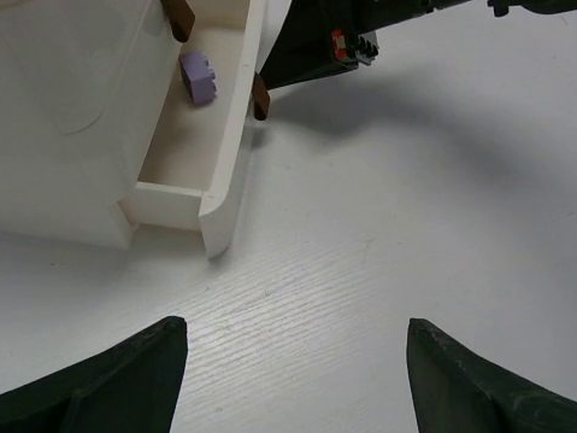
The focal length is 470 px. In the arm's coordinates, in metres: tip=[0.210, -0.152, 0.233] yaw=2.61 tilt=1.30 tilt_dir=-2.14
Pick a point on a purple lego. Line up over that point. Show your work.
Purple lego: pixel (198, 76)
Going straight down, the gripper lands at: (263, 415)
Error right in the image: about -0.072 m
Error up in the image: about 0.280 m
Image right, in the arm's axes = (cos(yaw), sin(yaw)) = (cos(2.61), sin(2.61)) = (-0.862, 0.507)
Image up, in the arm's axes = (-sin(yaw), cos(yaw)) = (-0.507, -0.862)
Move = error right * image right + error up * image up = -0.072 * (-0.862, 0.507) + 0.280 * (-0.507, -0.862) = (-0.080, -0.278) m
New position = tip + move = (0.210, -0.152) + (-0.080, -0.278) = (0.130, -0.430) m
Length of the move = sqrt((-0.080)^2 + (-0.278)^2) = 0.289 m
Already lined up (within 0.02 m)? 0.289 >= 0.02, so no
